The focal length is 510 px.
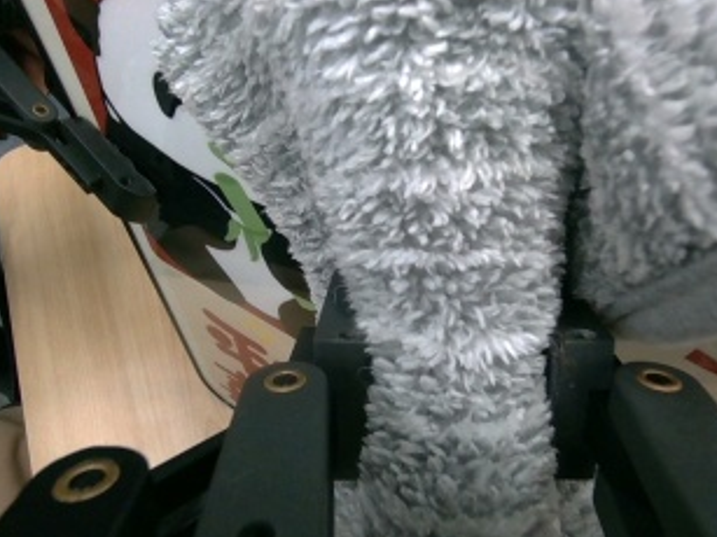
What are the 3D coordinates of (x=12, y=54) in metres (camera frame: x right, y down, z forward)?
(-0.134, -0.083, 0.209)

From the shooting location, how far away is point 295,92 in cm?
7.1

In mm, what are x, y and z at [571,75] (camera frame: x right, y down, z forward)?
(27, -25, 63)

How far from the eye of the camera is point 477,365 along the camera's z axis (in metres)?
0.071

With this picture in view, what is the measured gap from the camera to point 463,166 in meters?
0.066

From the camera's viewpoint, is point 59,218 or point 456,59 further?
point 59,218

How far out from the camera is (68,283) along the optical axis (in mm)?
429

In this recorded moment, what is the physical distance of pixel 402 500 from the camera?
0.248ft

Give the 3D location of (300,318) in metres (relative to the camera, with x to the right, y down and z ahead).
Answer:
(-0.023, 0.020, 0.207)

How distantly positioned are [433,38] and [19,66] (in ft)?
0.693

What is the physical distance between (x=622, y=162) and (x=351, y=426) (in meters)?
0.054

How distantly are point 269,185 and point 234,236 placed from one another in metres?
0.104

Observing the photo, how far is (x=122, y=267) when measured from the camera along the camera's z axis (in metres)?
0.428

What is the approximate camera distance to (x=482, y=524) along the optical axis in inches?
2.85

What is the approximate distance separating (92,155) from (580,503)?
0.620ft

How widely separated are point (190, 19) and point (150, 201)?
5.16 inches

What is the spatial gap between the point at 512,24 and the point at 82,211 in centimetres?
47.1

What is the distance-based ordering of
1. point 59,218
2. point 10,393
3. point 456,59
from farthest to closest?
point 10,393
point 59,218
point 456,59

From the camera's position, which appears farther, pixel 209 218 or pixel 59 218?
pixel 59 218

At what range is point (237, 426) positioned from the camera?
0.212 feet

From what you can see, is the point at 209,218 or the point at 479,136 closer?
the point at 479,136

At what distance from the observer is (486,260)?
69 millimetres

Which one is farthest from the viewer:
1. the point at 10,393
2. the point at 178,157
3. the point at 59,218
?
the point at 10,393
